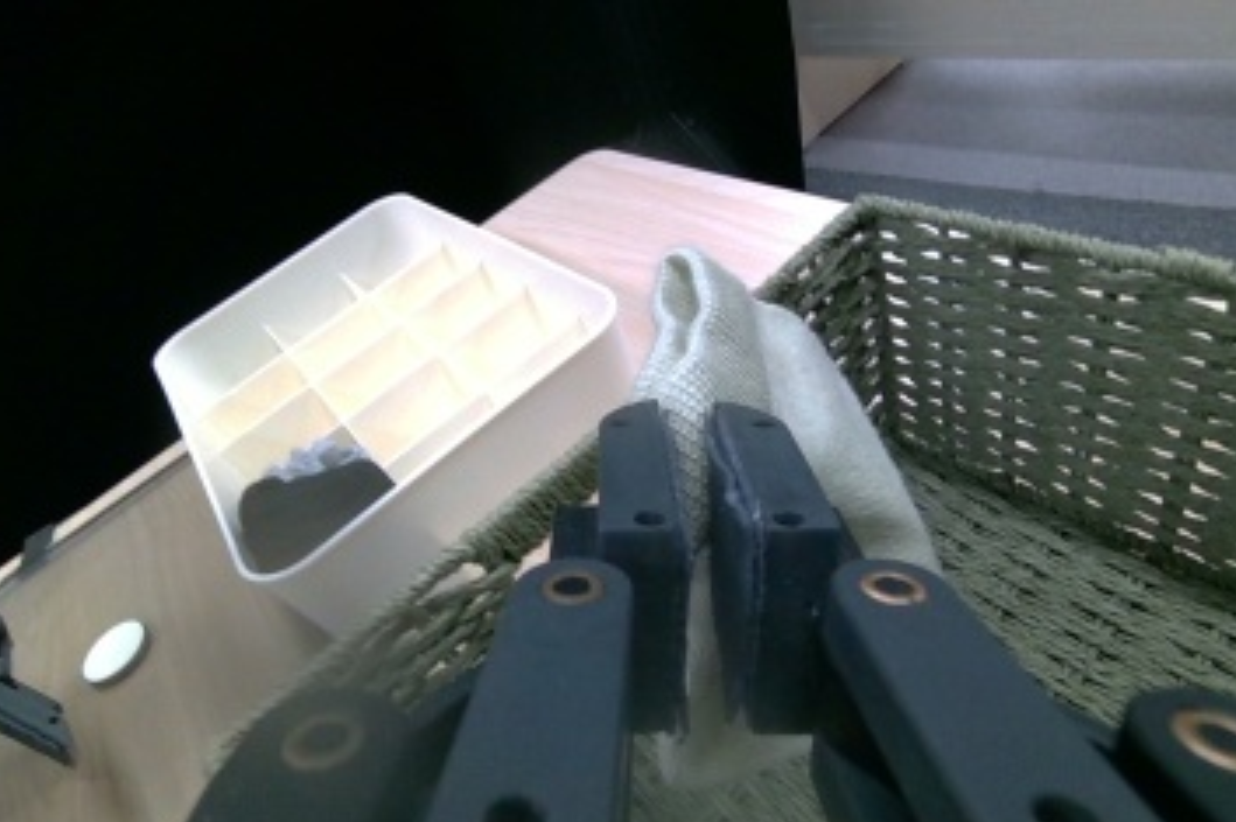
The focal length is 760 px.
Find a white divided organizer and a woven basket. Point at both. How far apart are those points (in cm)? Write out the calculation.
White divided organizer: at (442, 376), depth ~ 42.4 cm
Woven basket: at (1108, 386), depth ~ 22.9 cm
Difference in the image plane ~ 24.7 cm
Depth difference = 42.4 - 22.9 = 19.5 cm
Total distance = sqrt(difference in the image plane**2 + depth difference**2) = sqrt(24.7**2 + 19.5**2) = 31.5 cm
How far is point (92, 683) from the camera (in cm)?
39.8
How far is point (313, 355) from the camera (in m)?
0.493
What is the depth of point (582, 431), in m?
0.352
